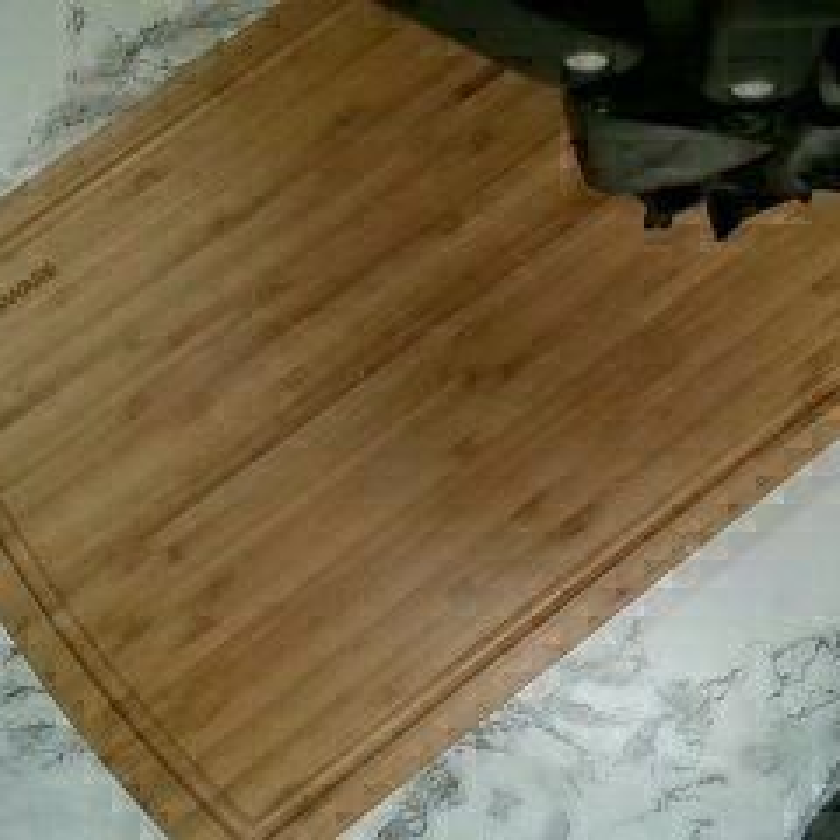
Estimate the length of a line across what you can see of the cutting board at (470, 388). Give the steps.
Physical size ≈ 29.3 cm
Edge pixels: (207, 57), (635, 594)
Size in the image = √((635 − 207)² + (594 − 57)²) = 687 px
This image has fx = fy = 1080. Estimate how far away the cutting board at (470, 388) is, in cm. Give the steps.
Distance from the camera = focal length × physical size / size in the image = 1080 × 29.3 / 687 = 46.1 cm
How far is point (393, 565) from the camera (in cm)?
42.4
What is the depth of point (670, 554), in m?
0.425
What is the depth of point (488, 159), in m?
0.457
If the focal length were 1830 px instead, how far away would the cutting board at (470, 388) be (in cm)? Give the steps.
Distance from the camera = focal length × physical size / size in the image = 1830 × 29.3 / 687 = 78.0 cm
